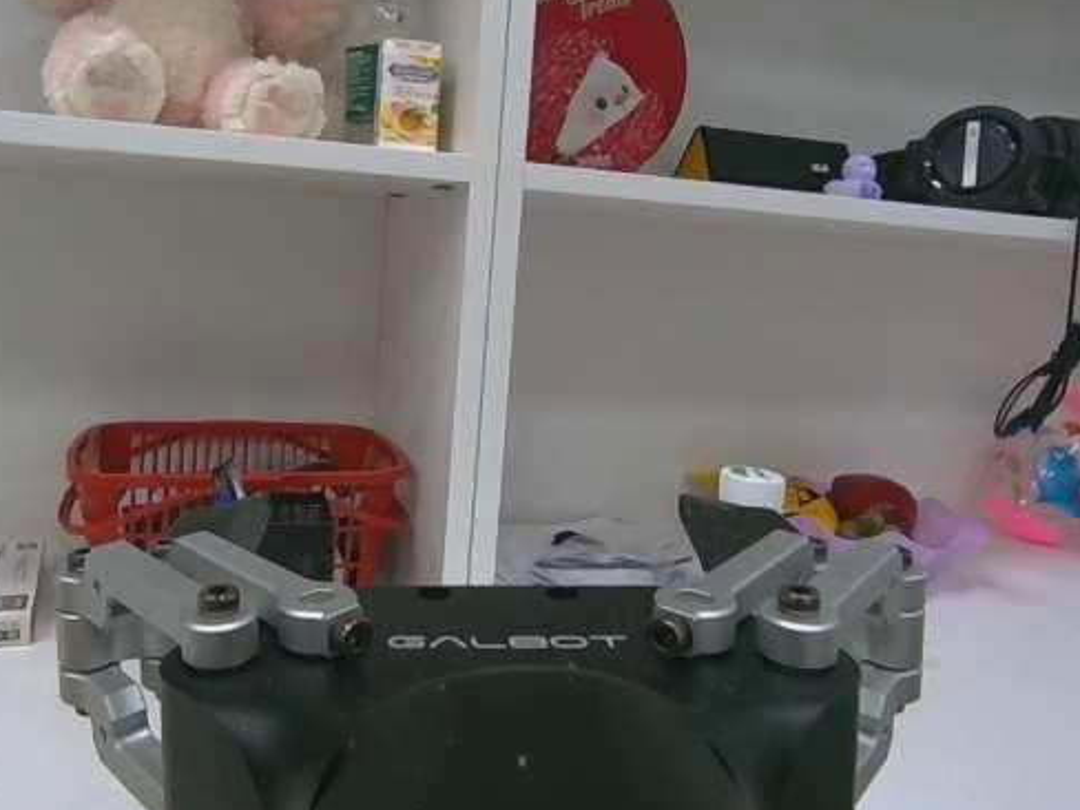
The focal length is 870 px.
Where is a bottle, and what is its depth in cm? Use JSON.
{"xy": [388, 12], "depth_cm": 63.8}
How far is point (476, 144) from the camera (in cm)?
57.0
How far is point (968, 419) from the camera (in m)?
1.016
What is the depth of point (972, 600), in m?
0.770
